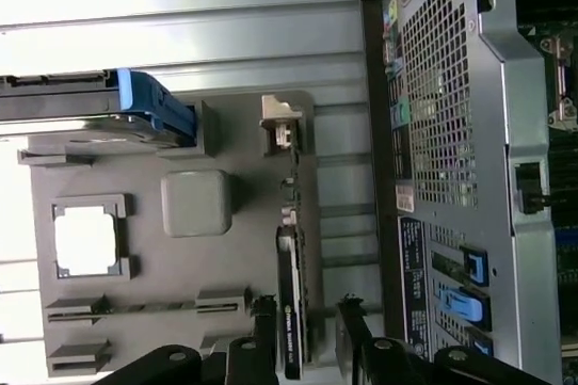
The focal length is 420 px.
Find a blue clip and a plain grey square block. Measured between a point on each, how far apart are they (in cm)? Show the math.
Blue clip: at (459, 303), depth ≈ 20.0 cm
Plain grey square block: at (195, 196), depth ≈ 18.0 cm
Gap across the image ≈ 13.2 cm
Depth gap = 20.0 - 18.0 = 2.0 cm
Distance = √(gap across the image² + depth gap²) = √(13.2² + 2.0²) = 13.4 cm
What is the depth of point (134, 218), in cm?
31.9
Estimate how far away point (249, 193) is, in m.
0.32
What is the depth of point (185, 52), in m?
0.32
